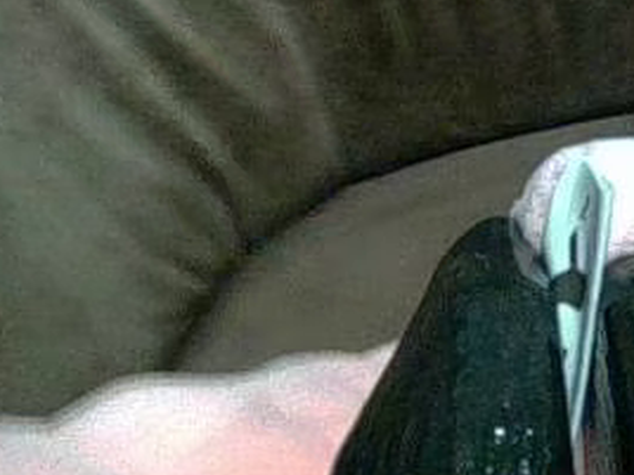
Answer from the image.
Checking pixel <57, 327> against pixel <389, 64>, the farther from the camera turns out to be pixel <389, 64>.
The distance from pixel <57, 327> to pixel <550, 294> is 39.0 centimetres.
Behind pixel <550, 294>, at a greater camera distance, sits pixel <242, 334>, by 44.5 centimetres.
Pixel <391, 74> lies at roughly 57.3 centimetres from the camera.
